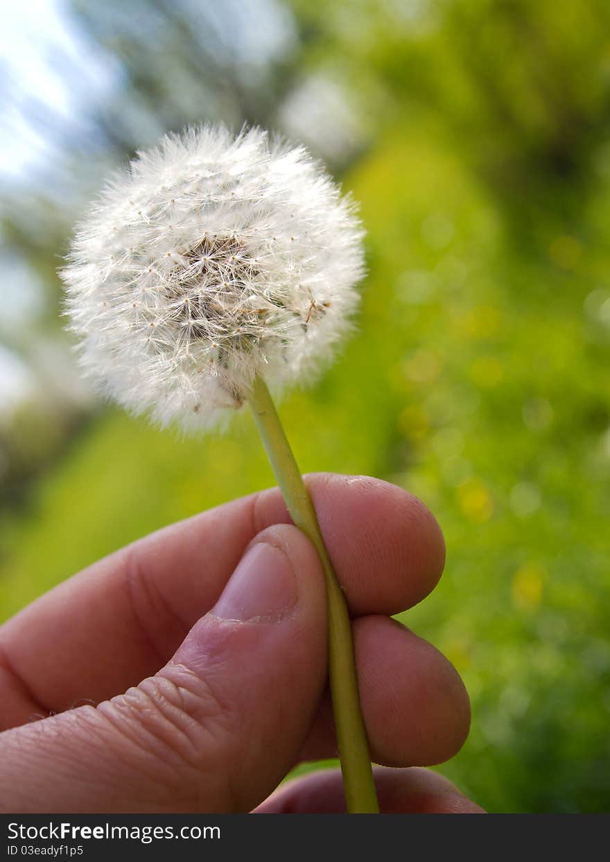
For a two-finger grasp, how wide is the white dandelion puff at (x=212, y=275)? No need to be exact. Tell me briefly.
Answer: Just about 4 centimetres.
